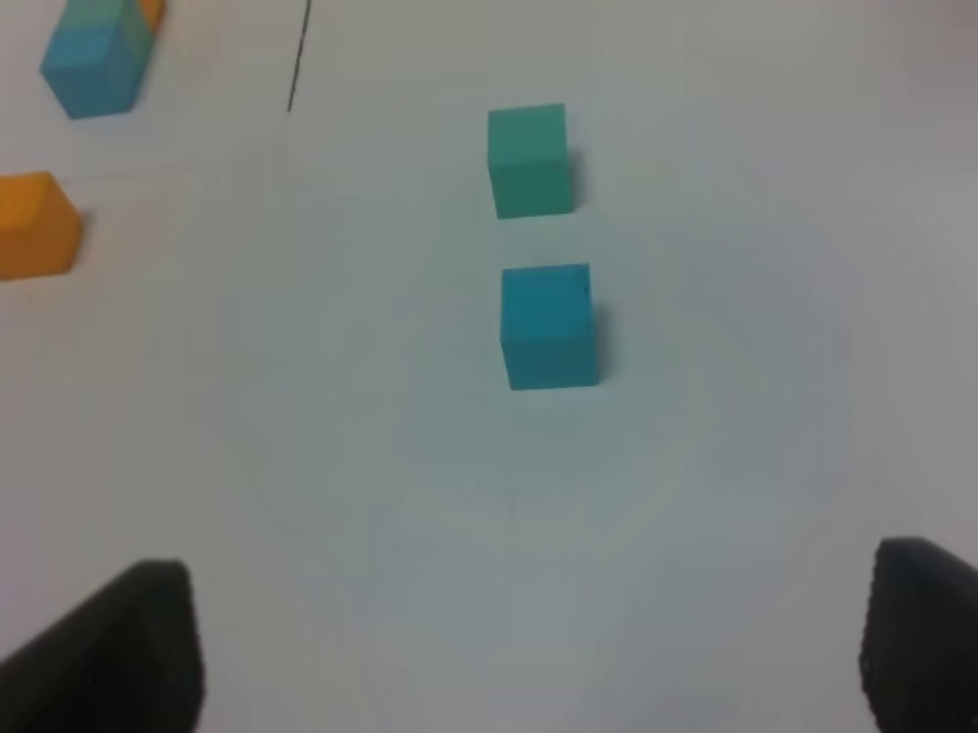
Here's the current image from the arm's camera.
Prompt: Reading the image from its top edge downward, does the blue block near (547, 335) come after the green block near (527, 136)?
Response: yes

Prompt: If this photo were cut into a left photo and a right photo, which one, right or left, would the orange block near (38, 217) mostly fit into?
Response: left

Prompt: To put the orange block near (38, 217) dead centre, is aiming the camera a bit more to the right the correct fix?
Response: no

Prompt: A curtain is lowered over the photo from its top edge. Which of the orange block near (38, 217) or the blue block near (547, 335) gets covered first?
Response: the orange block

